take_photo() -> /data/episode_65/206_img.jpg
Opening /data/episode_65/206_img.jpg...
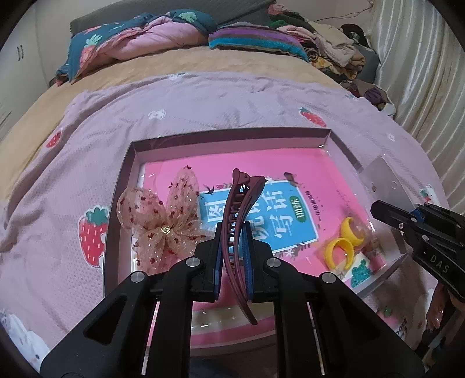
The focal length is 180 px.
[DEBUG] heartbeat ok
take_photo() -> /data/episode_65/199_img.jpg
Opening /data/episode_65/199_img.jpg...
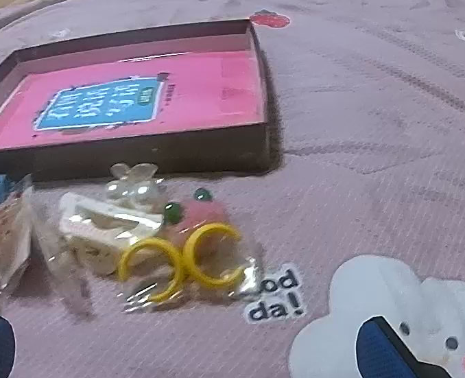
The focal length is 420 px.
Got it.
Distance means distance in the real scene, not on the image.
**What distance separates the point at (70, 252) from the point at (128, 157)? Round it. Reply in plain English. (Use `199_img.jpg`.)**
The estimated distance from the point at (128, 157) to the point at (70, 252) is 0.08 m.

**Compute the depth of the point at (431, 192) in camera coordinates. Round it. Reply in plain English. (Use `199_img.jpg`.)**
The estimated depth of the point at (431, 192) from the camera is 0.28 m.

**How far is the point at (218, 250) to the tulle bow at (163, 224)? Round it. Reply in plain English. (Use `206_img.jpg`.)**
In the real scene, the point at (218, 250) and the tulle bow at (163, 224) are separated by 0.08 m, point to point.

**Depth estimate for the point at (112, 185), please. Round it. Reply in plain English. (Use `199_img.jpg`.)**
The camera sees the point at (112, 185) at a depth of 0.28 m.

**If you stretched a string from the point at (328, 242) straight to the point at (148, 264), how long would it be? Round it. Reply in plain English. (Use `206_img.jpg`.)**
A straight line from the point at (328, 242) to the point at (148, 264) would be 0.17 m long.

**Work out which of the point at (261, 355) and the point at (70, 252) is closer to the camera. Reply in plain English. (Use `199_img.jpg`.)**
Comparing the point at (261, 355) and the point at (70, 252), the smaller distance from the camera belongs to the point at (261, 355).

